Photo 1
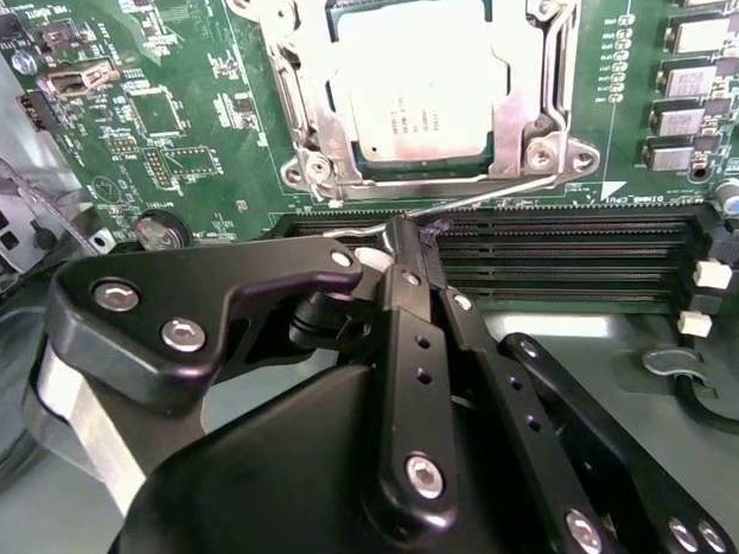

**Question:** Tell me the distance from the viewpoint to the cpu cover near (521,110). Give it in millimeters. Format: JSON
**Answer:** {"result_mm": 129}

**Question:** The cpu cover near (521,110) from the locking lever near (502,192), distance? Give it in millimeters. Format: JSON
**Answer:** {"result_mm": 28}

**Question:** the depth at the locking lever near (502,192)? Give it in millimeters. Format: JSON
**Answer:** {"result_mm": 148}

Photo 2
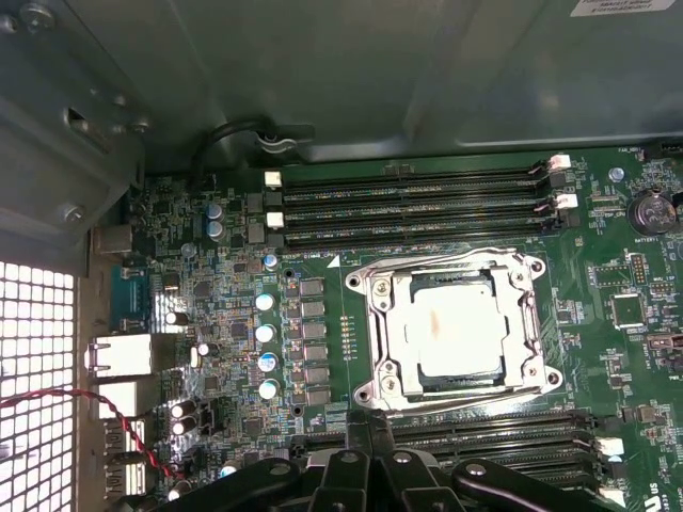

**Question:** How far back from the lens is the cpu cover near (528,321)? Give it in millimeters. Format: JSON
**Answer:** {"result_mm": 206}

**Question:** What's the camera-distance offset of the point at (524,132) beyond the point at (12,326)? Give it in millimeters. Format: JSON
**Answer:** {"result_mm": 73}

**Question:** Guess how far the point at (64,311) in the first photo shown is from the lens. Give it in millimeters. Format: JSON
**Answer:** {"result_mm": 68}

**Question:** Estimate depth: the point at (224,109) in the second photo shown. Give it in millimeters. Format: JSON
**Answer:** {"result_mm": 168}

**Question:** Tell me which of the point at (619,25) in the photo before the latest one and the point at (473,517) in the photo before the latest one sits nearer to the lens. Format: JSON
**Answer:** {"result": "point at (473,517) in the photo before the latest one"}

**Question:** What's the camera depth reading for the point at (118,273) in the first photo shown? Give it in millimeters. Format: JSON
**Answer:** {"result_mm": 78}

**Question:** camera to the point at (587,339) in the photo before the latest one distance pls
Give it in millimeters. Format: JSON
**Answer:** {"result_mm": 174}

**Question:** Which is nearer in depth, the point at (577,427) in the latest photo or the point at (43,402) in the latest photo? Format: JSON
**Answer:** {"result": "point at (43,402) in the latest photo"}

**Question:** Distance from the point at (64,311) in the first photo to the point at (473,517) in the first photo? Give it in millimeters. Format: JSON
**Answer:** {"result_mm": 67}

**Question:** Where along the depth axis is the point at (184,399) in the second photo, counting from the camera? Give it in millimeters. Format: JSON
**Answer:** {"result_mm": 201}

